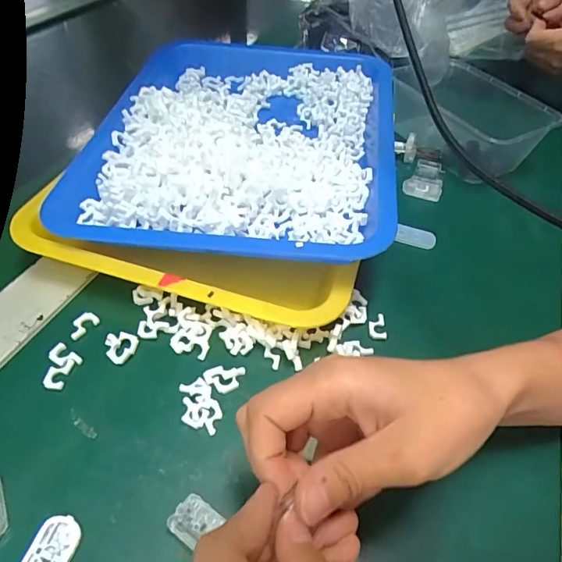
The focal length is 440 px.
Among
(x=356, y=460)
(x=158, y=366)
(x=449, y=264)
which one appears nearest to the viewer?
(x=356, y=460)

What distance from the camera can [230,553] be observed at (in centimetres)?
14.3

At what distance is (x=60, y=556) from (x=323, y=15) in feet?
2.143

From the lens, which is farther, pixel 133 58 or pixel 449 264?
pixel 133 58

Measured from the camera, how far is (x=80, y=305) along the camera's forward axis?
324mm

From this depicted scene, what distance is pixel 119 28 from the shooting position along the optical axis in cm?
109.8

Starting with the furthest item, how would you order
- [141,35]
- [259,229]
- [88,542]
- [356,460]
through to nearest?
[141,35] → [259,229] → [88,542] → [356,460]

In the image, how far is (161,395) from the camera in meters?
0.284

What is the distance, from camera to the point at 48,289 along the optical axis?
0.334m

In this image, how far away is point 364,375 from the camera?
0.184 meters

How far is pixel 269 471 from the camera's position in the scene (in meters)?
0.182

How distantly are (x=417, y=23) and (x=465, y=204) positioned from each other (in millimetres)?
383

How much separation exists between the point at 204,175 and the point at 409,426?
0.807ft

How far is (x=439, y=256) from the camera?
39.6 cm

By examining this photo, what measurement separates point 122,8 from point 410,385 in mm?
1219

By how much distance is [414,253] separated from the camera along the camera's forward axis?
0.394m

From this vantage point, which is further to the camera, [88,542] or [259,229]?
[259,229]

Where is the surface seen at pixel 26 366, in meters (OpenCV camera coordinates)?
(-0.168, 0.056, 0.289)

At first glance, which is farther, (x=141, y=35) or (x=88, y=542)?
(x=141, y=35)

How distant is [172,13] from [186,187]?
3.373 ft

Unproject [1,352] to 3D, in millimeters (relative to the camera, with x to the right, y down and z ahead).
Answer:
(-188, 48, 296)

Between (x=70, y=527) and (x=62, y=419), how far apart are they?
6.3cm

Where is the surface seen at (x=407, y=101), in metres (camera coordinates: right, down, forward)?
(0.142, -0.202, 0.496)
